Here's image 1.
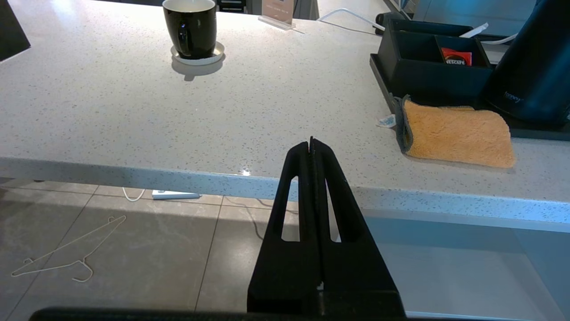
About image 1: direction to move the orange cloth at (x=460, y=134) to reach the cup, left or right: left
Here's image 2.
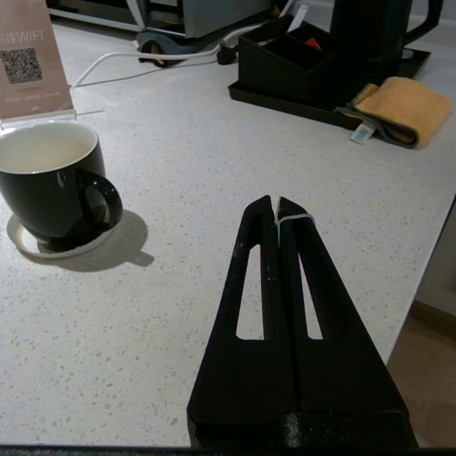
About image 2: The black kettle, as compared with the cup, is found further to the right in the image.
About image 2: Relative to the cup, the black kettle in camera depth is farther.
